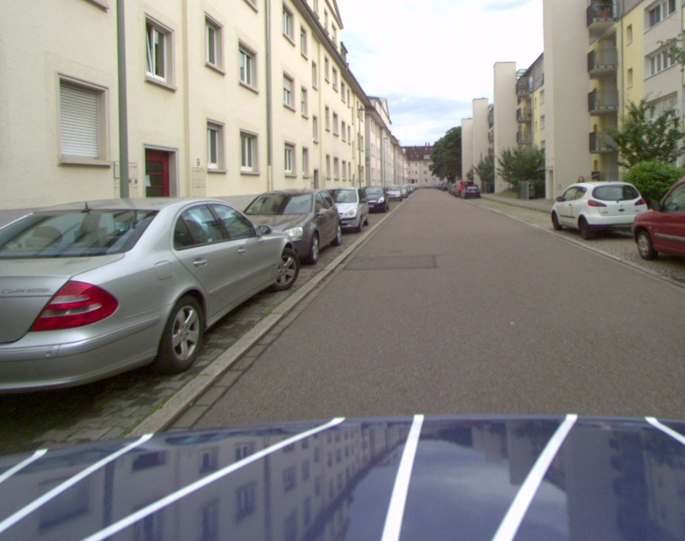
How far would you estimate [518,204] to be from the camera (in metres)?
28.4

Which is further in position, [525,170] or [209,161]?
[525,170]

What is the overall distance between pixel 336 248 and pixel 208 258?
6.58m

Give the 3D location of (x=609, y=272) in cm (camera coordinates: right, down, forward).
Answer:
(493, 10, 772)

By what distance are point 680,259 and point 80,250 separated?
8.39 metres

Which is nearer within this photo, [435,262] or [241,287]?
[241,287]

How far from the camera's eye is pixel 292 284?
275 inches

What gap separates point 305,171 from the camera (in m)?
23.7

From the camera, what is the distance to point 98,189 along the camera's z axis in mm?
9455

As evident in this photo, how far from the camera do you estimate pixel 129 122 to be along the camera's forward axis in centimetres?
1011

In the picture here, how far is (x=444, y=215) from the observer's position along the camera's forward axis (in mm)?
21094

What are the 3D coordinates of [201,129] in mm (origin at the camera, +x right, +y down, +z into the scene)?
(-3839, -3990, 13089)

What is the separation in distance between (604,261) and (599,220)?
7.20 feet

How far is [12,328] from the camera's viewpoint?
10.4 feet

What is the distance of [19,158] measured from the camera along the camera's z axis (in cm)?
777

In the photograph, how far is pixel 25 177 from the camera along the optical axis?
7925 millimetres

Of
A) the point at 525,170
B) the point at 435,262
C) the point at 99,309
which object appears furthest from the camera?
the point at 525,170

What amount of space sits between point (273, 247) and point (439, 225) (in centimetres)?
1116

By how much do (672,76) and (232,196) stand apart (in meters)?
22.3

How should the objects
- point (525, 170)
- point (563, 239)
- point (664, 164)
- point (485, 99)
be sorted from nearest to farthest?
1. point (563, 239)
2. point (664, 164)
3. point (525, 170)
4. point (485, 99)

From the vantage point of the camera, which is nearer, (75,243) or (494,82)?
(75,243)

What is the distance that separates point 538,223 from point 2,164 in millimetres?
15588

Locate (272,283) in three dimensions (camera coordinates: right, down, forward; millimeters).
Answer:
(-867, 139, 6522)
